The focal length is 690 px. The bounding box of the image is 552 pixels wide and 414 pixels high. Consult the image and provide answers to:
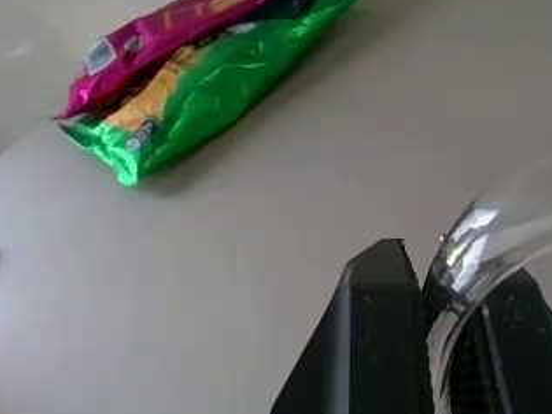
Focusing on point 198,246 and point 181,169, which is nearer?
point 198,246

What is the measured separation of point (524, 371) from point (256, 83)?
1.122ft

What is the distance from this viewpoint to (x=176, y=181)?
380mm

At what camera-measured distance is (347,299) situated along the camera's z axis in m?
0.076

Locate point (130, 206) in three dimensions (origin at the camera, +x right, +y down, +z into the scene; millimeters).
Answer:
(-77, 0, 382)

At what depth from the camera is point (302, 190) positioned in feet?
1.050

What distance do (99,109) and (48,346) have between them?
18.8 cm

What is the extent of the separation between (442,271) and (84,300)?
0.272m

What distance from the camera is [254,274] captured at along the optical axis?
0.287 metres

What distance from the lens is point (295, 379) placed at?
71 millimetres

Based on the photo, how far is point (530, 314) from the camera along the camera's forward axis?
0.240 feet

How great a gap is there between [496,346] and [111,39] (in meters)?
0.436

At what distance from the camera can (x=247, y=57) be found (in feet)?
1.293

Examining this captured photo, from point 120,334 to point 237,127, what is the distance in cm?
14.4

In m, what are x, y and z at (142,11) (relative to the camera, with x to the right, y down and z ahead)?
(-0.124, -0.184, 0.669)

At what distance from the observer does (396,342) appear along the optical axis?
0.069 meters

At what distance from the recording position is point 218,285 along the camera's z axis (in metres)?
0.294

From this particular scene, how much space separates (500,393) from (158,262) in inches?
10.81

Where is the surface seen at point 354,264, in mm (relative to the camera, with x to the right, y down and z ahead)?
(10, 7, 85)
